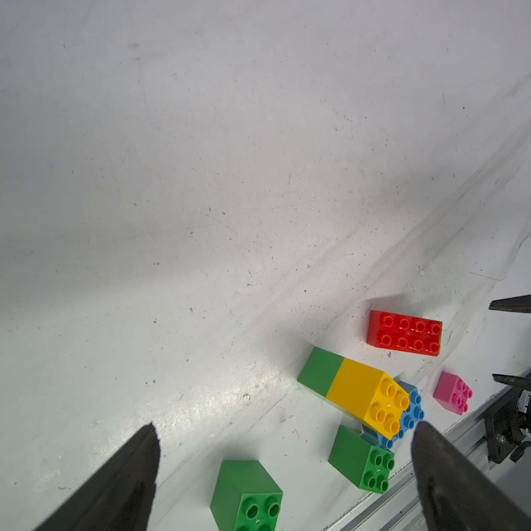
- Suppose the picture is mirrored left-to-right. Is the attached green cube near 248,494 then to the right or left of the yellow lego brick near 366,393?
= right
- To push the yellow lego brick near 366,393 away from the attached green cube near 248,494, should I put my hand on the right or left side of the yellow lego brick near 366,393, as seen from the camera?
= left
